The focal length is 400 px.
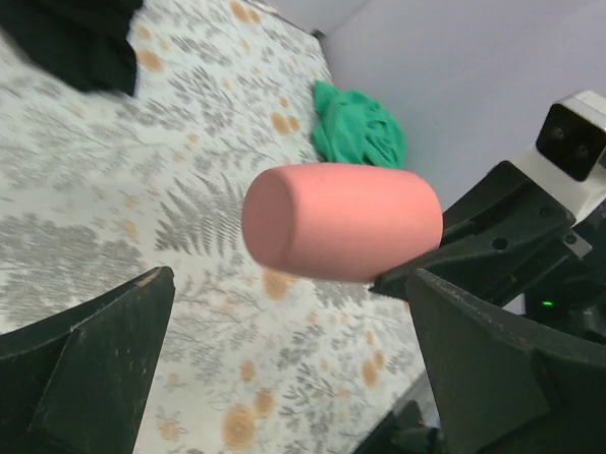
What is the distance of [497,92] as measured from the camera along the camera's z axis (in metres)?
0.719

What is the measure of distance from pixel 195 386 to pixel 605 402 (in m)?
0.361

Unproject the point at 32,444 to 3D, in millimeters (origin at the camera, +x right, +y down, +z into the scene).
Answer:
(-49, 40, 70)

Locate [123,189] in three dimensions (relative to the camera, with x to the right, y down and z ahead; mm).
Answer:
(-171, -35, 375)

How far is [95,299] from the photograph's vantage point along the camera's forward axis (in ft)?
0.352

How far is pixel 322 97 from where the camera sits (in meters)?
0.735

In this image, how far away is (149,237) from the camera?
38.0 centimetres

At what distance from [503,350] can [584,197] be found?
217mm

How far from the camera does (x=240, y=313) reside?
43.7 centimetres

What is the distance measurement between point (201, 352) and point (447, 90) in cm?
65.9

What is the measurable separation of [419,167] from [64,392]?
79.5cm

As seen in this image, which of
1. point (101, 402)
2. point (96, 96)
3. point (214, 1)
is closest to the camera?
point (101, 402)

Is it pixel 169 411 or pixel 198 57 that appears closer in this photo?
pixel 169 411

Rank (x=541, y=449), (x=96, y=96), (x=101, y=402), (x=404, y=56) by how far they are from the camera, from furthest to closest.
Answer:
(x=404, y=56)
(x=96, y=96)
(x=101, y=402)
(x=541, y=449)

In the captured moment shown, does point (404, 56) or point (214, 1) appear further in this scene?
point (404, 56)

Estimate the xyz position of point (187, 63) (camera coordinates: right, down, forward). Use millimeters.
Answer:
(-147, -209, 506)

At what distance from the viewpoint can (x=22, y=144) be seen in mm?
317

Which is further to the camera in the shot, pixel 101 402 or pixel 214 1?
pixel 214 1

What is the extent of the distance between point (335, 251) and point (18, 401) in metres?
0.154

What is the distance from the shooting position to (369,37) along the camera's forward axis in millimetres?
845

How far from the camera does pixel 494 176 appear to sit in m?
0.262

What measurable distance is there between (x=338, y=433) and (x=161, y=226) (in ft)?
1.094

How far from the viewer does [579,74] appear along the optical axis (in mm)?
652
